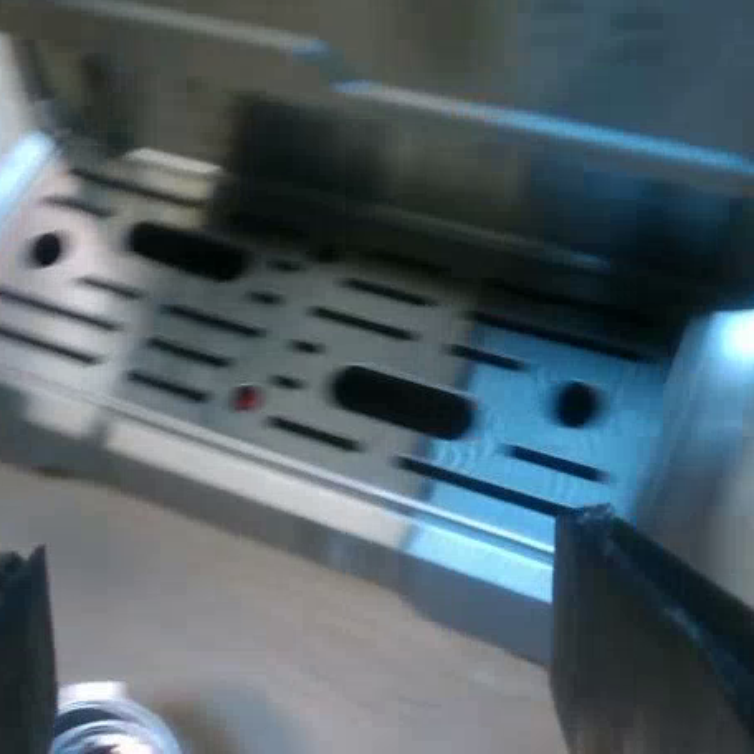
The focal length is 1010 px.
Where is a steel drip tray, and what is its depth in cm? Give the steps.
Location: (389, 415)
Opposite edges: (220, 523), (329, 232)
Size in the image = √((329 - 220)² + (523 - 232)²) = 311 px
True size ≈ 12.2 cm
Depth = focal length · true size / size in the image = 1010 · 12.2 / 311 = 39.6 cm
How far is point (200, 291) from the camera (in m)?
0.398
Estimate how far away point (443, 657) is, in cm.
36.9
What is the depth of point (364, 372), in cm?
36.8
